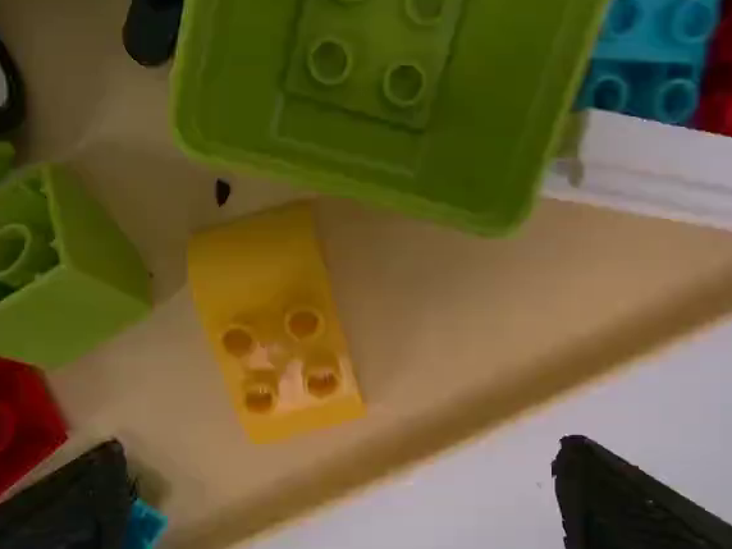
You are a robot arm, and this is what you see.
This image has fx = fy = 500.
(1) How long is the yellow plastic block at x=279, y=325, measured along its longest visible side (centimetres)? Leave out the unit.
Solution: 5.8
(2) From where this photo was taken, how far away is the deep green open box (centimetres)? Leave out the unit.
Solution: 10.5
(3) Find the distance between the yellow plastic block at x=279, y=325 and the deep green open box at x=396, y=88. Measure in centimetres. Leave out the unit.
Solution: 6.0
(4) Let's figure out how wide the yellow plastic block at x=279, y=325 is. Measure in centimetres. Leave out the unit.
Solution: 3.1
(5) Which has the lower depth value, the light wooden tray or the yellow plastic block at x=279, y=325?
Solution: yellow plastic block
